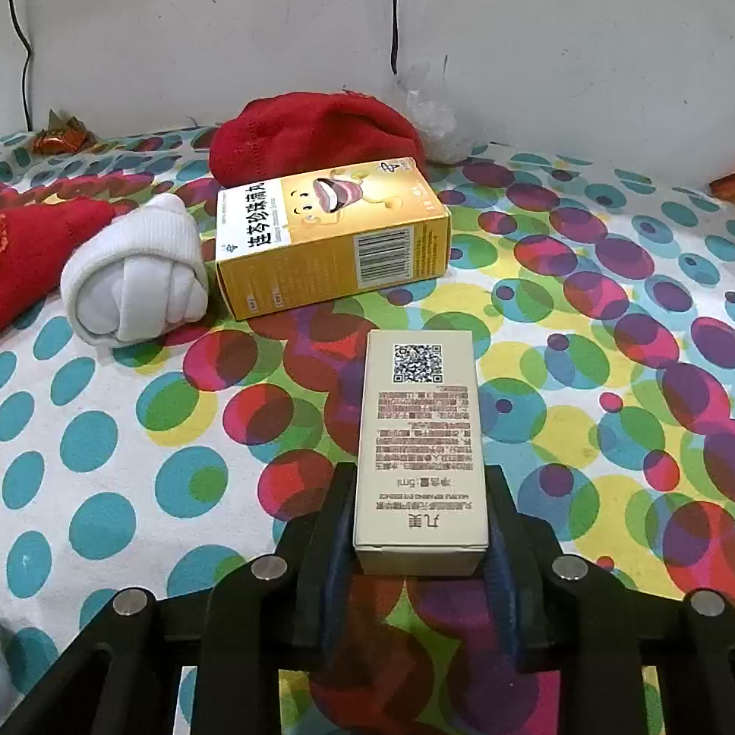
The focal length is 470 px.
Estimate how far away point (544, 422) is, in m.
0.141
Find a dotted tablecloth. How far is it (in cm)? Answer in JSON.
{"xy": [685, 416], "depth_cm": 14.2}
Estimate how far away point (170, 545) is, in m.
0.112
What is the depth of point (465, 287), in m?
0.179
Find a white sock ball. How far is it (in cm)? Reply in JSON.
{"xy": [138, 279], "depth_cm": 13.2}
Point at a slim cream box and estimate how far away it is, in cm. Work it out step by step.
Location: (419, 431)
Opposite edges: (358, 451), (482, 453)
Span in the image = √((482 - 358)² + (453 - 451)²) = 124 px
Real span ≈ 2.8 cm
Distance = focal length × real span / span in the image = 470 × 2.8 / 124 = 10.6 cm
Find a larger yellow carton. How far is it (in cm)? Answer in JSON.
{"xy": [335, 241], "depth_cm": 15.4}
